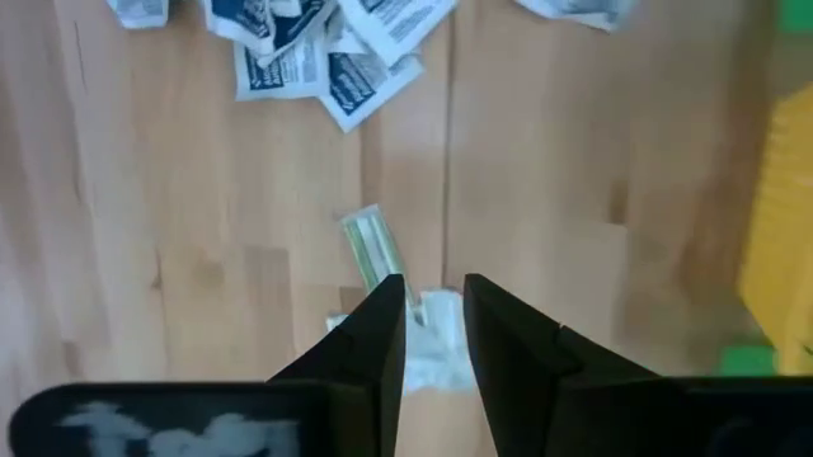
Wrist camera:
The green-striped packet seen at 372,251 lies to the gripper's left.
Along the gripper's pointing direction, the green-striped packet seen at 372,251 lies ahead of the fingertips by 11 centimetres.
